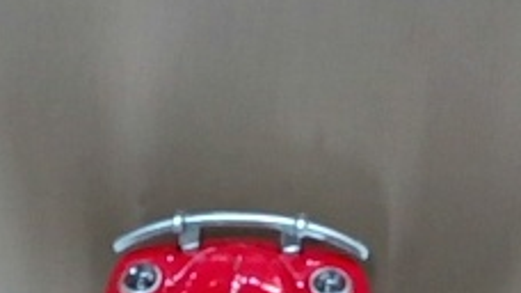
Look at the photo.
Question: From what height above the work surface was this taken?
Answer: The lens's height over the work surface is 0.154m.

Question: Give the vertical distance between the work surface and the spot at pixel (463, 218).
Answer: Measured up from the work surface, the spot at pixel (463, 218) is at 0.000m.

